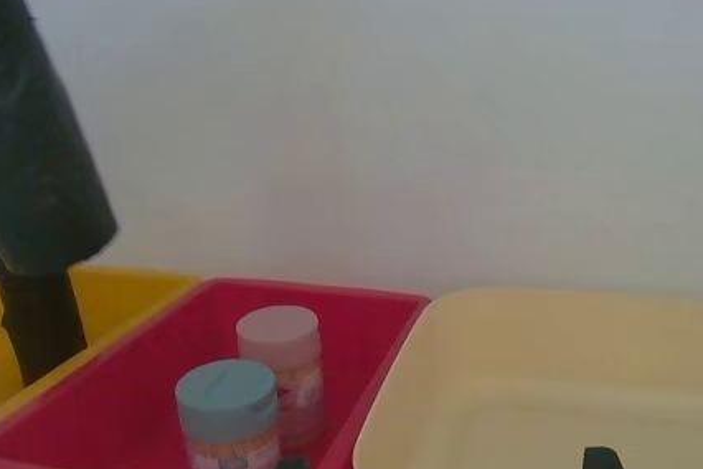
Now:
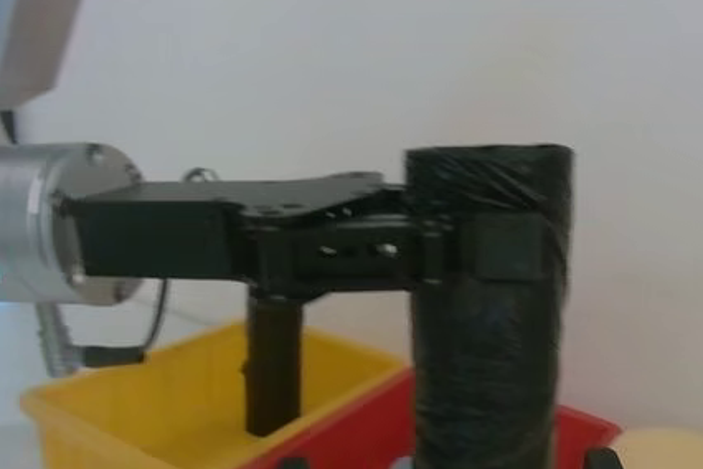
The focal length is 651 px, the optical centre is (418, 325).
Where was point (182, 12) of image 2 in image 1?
out of view
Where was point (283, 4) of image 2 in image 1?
out of view
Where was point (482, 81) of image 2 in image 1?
out of view
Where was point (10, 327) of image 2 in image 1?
out of view
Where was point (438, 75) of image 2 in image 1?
out of view
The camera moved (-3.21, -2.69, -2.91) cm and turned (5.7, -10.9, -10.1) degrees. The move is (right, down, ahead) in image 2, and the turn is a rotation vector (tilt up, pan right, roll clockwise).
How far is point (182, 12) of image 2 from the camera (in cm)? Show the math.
In image 1: out of view, so can't triangulate
Depth ≈ 60.1 cm
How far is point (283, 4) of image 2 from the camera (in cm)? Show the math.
In image 1: out of view, so can't triangulate
Depth ≈ 55.0 cm
